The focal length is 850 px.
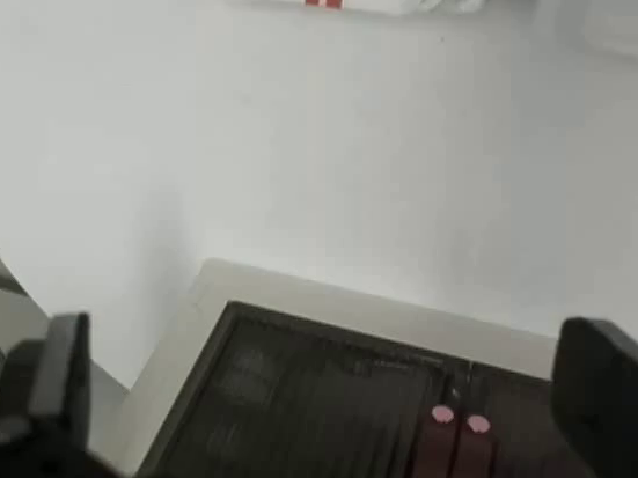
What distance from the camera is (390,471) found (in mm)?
599

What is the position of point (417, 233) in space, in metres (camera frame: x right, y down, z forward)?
(0.074, -0.004, 0.691)

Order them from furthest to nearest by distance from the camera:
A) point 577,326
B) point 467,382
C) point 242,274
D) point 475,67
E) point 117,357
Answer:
point 117,357 > point 242,274 > point 467,382 > point 475,67 > point 577,326

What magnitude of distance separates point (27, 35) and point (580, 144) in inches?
16.95

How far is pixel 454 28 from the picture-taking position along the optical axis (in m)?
0.574

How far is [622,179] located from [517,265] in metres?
0.105

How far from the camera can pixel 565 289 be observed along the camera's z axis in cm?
68.4

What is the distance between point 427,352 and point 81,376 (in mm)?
578

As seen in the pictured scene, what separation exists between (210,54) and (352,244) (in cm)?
19.6

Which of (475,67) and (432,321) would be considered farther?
(432,321)

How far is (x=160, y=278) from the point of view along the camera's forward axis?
814 mm

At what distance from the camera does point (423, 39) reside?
0.587m

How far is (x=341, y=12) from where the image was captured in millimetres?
593

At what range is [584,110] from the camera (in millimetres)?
588

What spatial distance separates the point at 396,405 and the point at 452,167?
7.06 inches

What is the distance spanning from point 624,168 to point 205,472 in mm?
346

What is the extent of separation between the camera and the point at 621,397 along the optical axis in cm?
15.0

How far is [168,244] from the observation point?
0.782 m

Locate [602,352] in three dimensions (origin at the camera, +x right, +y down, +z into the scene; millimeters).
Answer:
(47, 20, 156)

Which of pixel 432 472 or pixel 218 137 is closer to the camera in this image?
pixel 432 472

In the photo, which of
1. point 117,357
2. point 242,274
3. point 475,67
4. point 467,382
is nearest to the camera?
point 475,67

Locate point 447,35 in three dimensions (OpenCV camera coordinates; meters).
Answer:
(0.081, -0.132, 0.579)

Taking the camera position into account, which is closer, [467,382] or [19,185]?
[467,382]
